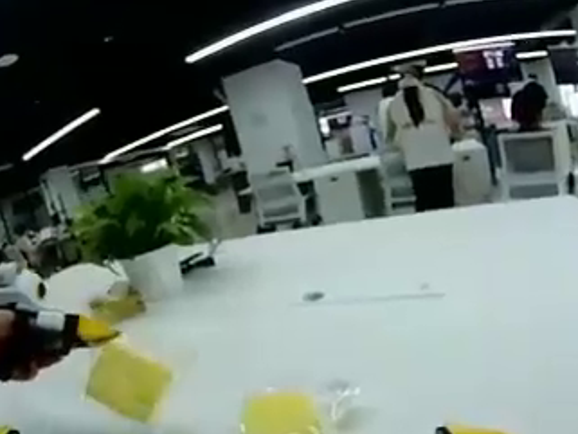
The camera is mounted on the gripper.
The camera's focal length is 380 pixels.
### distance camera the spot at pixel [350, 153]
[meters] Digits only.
5.61

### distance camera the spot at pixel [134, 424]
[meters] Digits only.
0.40

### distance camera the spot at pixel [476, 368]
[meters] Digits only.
0.38

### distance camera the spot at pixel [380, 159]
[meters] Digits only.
3.14

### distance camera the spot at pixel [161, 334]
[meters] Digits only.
0.68

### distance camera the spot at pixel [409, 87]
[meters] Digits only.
2.58

